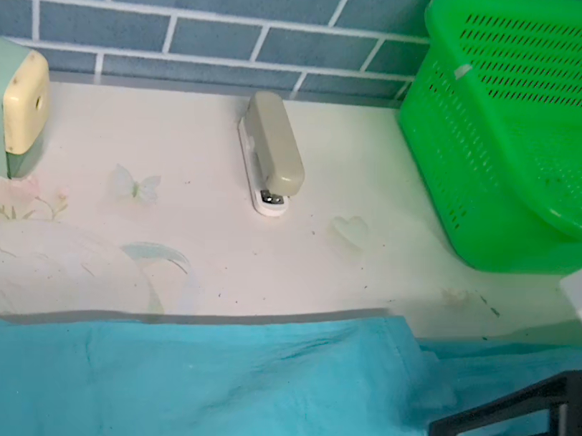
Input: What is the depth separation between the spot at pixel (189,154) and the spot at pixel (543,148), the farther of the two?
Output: roughly 211 millimeters
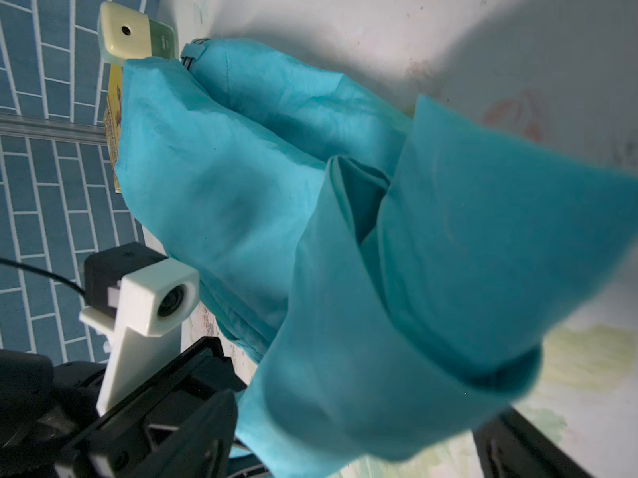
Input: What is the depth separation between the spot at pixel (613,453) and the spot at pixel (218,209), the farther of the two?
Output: roughly 123 millimeters
